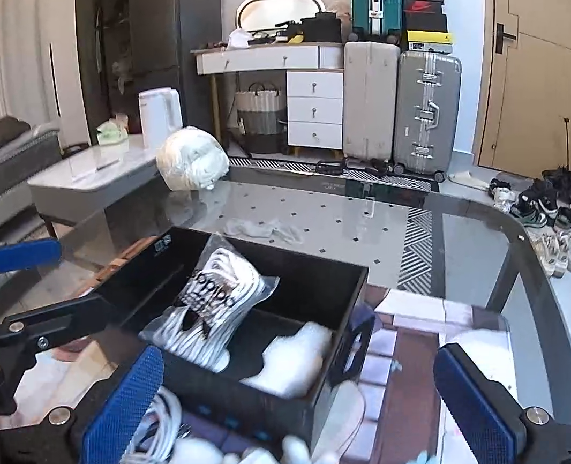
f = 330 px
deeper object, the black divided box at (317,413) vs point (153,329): point (153,329)
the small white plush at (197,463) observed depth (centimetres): 15.0
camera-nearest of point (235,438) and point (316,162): point (235,438)
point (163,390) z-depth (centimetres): 18.9
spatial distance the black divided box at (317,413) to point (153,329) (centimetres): 14.5
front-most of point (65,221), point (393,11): point (65,221)
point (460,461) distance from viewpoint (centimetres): 15.4
